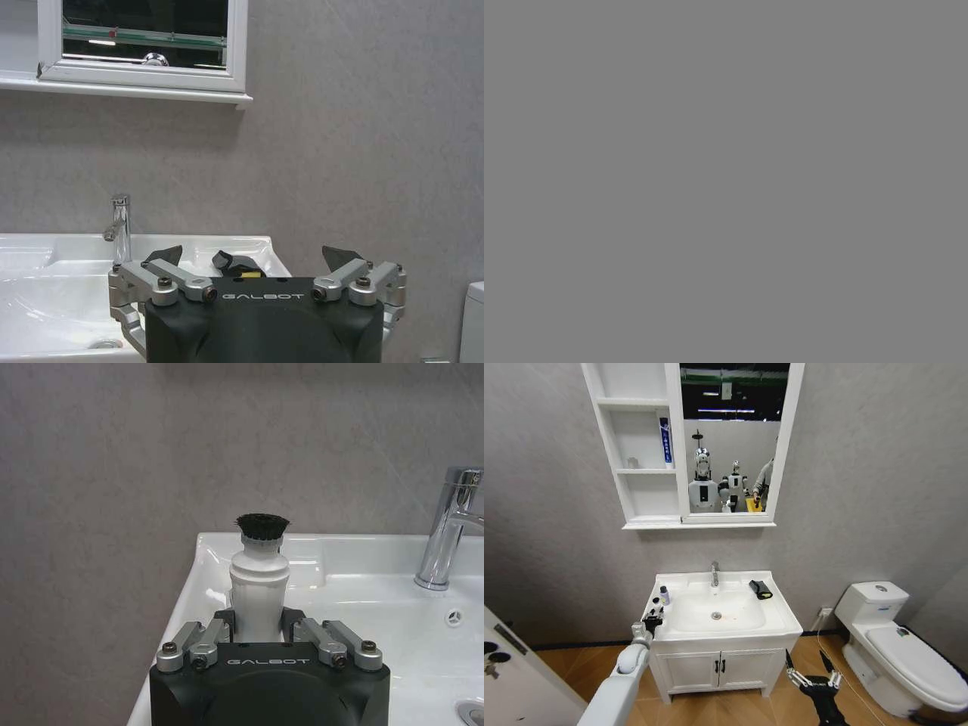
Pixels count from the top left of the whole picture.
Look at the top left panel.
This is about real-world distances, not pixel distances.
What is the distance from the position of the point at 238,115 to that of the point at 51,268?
633 mm

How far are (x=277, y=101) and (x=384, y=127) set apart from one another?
0.343m

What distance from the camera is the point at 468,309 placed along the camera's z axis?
3.135ft

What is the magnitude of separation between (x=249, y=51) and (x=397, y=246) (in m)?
0.757

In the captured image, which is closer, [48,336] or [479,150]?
[48,336]

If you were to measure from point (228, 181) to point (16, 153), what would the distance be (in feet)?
1.870

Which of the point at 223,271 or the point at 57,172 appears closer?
the point at 223,271

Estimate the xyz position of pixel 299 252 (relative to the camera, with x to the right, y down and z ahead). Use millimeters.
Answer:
(186, 208, 900)

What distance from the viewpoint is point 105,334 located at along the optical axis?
666mm

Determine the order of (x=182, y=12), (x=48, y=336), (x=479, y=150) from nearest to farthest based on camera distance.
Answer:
(x=48, y=336)
(x=182, y=12)
(x=479, y=150)

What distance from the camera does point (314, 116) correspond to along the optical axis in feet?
2.858

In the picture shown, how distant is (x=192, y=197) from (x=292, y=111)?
38.2 cm

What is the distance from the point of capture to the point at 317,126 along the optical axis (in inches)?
34.44

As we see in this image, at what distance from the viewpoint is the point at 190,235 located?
847 mm

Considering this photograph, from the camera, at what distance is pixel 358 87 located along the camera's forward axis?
880mm

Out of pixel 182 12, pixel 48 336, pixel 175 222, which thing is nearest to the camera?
pixel 48 336

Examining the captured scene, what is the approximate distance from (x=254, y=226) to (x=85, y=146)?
52.0 centimetres

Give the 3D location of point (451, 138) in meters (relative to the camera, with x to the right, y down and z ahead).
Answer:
(0.677, -0.146, 0.930)

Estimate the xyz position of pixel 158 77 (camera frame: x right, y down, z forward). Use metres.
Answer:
(-0.189, -0.254, 0.701)

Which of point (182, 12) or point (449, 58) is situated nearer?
point (182, 12)

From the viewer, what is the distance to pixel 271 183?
0.872 metres

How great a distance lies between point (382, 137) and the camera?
90.2 cm

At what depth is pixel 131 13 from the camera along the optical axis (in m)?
0.714
